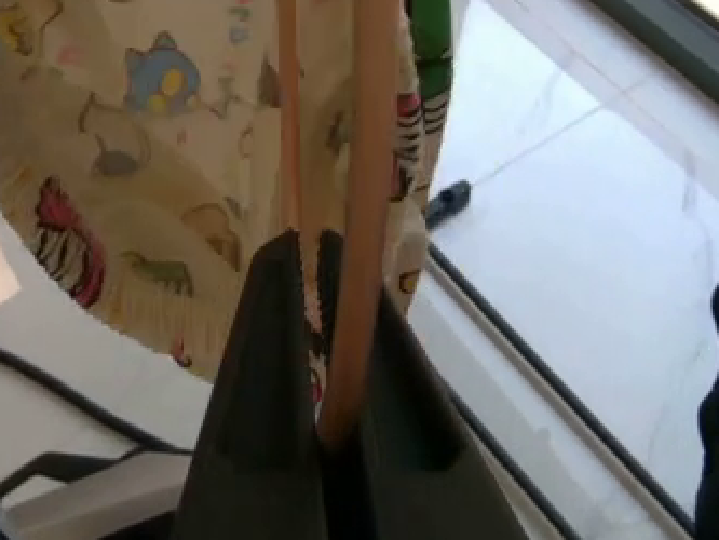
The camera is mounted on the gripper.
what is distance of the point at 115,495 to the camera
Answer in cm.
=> 80.6 cm.
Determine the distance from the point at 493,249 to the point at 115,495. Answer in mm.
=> That's roughly 732 mm.
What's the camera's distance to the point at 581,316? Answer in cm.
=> The point at 581,316 sits about 118.4 cm away.
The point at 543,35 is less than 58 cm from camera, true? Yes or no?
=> No
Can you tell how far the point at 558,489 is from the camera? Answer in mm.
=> That's 1071 mm.
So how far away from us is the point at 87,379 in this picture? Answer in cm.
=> The depth is 106.2 cm.
